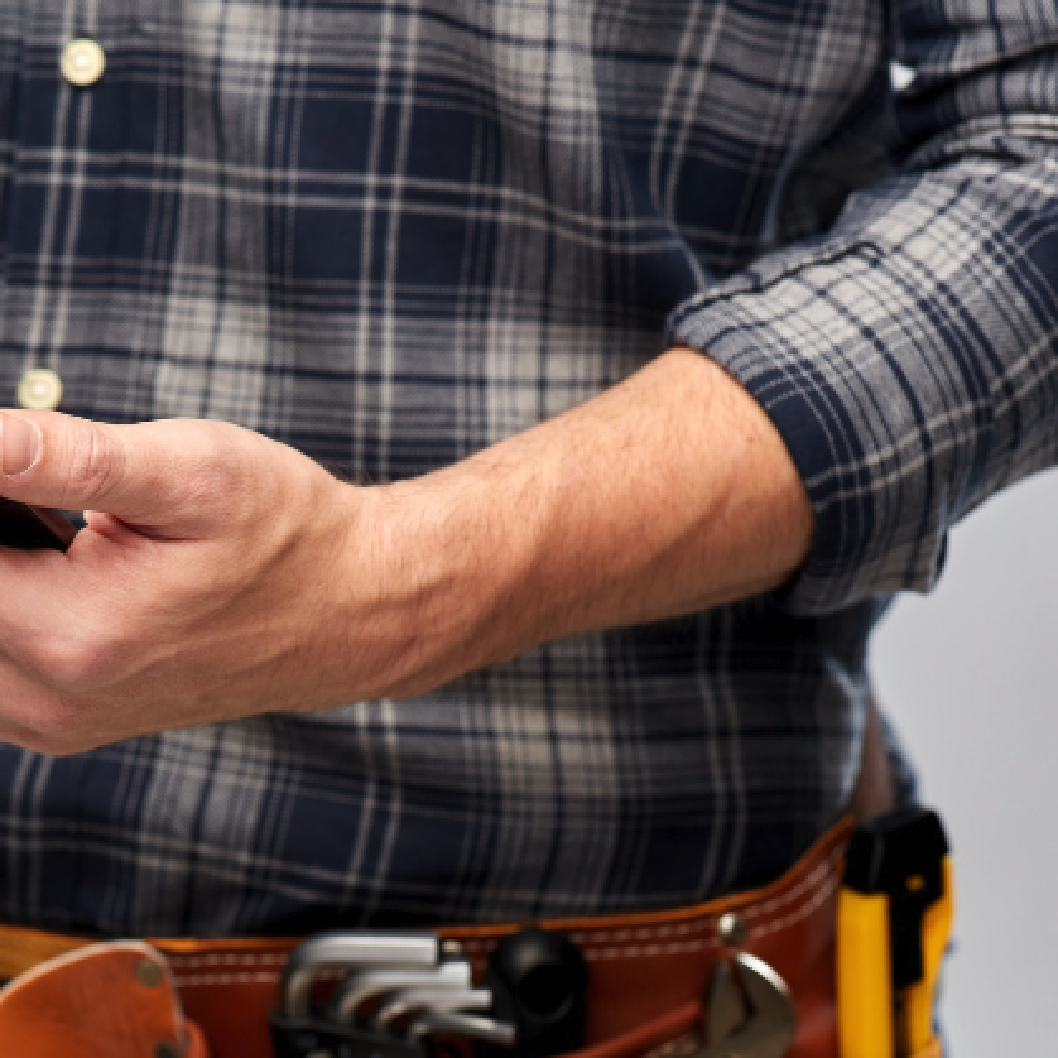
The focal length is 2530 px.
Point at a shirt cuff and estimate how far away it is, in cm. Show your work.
Position in the image: (834, 415)
Opposite edges: (776, 258), (900, 589)
Size in the image = √((900 − 776)² + (589 − 258)²) = 353 px
Actual size ≈ 10.7 cm
Distance = focal length × actual size / size in the image = 2530 × 10.7 / 353 = 76.7 cm
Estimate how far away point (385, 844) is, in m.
0.83
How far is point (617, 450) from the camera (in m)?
0.75
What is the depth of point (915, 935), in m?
0.85
